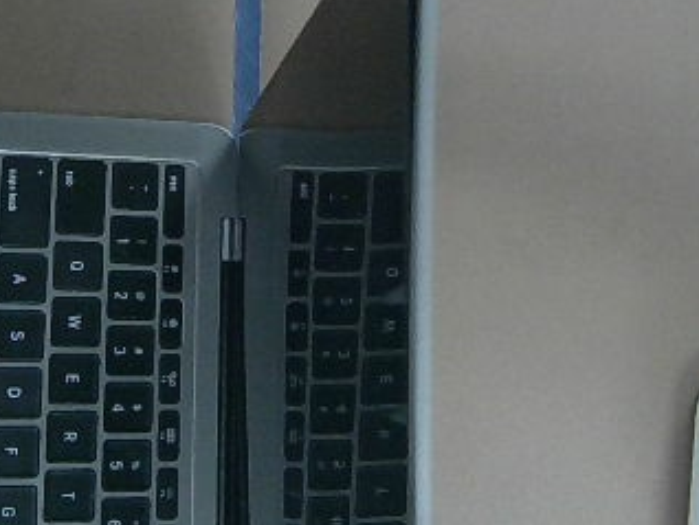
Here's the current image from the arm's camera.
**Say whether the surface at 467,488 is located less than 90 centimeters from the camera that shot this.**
Yes.

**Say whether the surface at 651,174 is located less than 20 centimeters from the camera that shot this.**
No.

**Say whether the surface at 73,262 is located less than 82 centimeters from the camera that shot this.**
Yes.

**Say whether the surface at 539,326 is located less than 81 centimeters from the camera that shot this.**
Yes.

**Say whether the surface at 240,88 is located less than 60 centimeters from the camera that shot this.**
Yes.

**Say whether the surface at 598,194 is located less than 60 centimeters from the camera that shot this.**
Yes.

